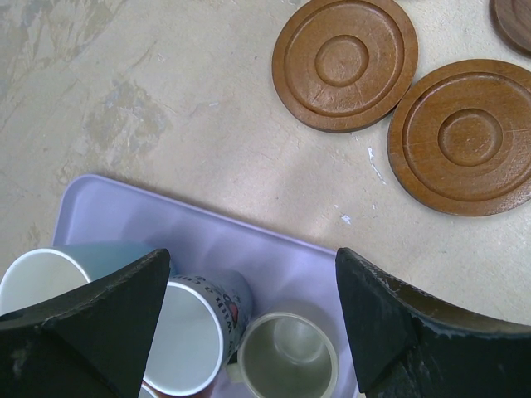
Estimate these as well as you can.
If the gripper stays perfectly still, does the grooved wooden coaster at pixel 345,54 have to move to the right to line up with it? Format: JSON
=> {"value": false}
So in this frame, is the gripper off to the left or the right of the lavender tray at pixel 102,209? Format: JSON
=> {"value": "right"}
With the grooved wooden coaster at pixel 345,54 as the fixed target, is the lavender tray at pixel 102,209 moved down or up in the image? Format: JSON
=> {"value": "up"}
